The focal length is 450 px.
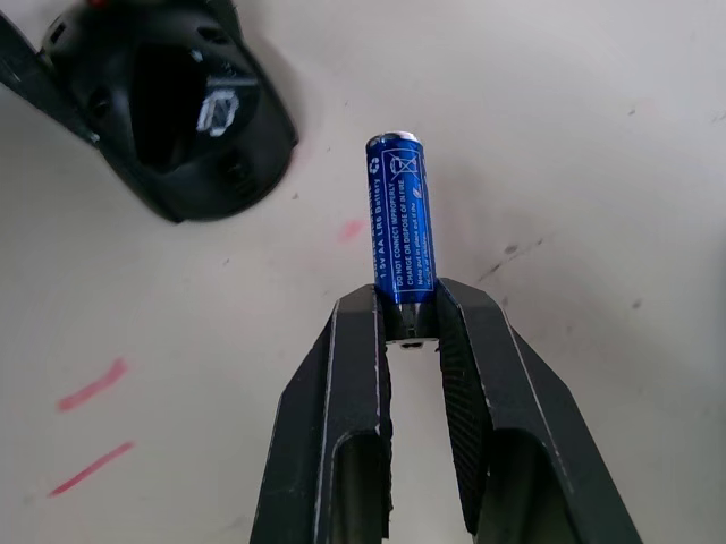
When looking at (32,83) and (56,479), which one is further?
(32,83)

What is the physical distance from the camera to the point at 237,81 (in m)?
0.140

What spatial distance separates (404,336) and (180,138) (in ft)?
0.312

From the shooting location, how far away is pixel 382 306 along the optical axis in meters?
0.094

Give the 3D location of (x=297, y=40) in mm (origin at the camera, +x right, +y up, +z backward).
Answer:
(-24, 89, -172)

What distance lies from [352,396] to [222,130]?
10.4 cm

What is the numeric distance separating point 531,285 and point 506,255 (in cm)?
1.1

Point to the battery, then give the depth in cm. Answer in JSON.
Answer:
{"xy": [399, 232], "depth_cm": 9.7}

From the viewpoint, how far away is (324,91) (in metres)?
0.163

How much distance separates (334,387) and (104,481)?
91 millimetres

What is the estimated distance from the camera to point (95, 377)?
12.6 cm

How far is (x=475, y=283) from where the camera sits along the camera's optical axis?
0.130 metres

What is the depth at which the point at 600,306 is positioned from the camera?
126 millimetres

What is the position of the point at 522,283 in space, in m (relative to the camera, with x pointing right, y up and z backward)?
(0.048, -0.005, -0.130)

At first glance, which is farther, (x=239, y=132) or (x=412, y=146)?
(x=239, y=132)

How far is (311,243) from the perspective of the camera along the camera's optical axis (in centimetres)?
14.0

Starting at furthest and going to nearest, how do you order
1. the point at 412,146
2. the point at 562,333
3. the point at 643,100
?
the point at 643,100, the point at 562,333, the point at 412,146

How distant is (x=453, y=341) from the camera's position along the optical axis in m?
0.080
